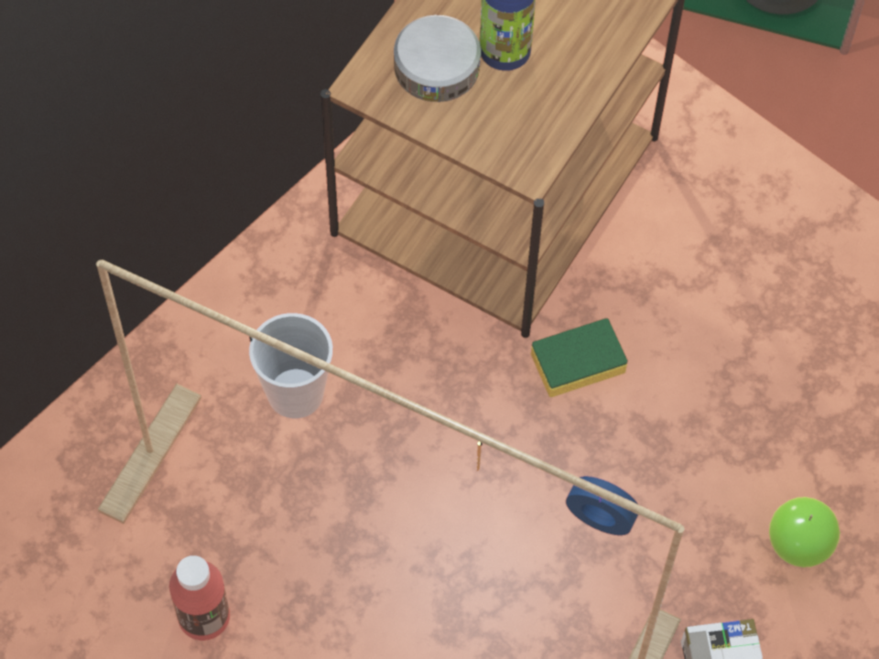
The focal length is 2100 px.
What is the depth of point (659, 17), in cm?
211.1
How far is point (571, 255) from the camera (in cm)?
228.2
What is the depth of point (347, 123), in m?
2.981
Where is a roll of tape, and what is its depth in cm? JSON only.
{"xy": [602, 511], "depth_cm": 178.6}
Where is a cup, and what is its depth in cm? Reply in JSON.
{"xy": [291, 366], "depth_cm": 187.9}
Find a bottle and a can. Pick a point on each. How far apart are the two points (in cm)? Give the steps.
Bottle: pixel (200, 599), depth: about 199.9 cm
Can: pixel (437, 59), depth: about 204.2 cm
Offset across the image: about 56.7 cm
Depth offset = 204.2 - 199.9 = 4.3 cm
Straight-line distance = sqrt(offset across the image^2 + depth offset^2) = sqrt(56.7^2 + 4.3^2) = 56.9 cm
